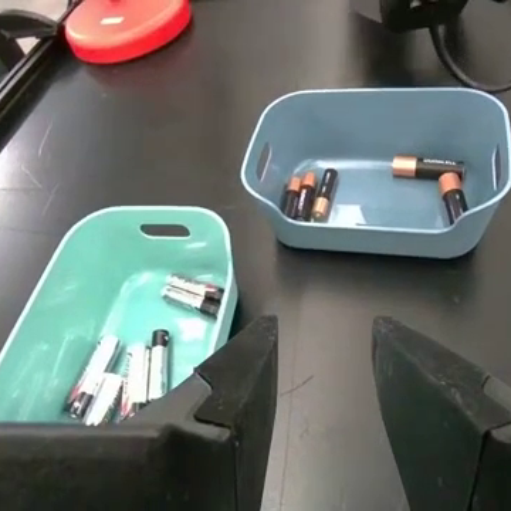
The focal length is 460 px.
does the gripper need to shift left to line up with the teal tray at x=110, y=334
Return a boolean.
true
Is the gap between the fingertips and the blue tray at x=383, y=169 smaller than 22 inches? Return a boolean.
true
How far away along the pointing direction is the teal tray at x=110, y=334 from the gripper fingertips, in inches?
6.5
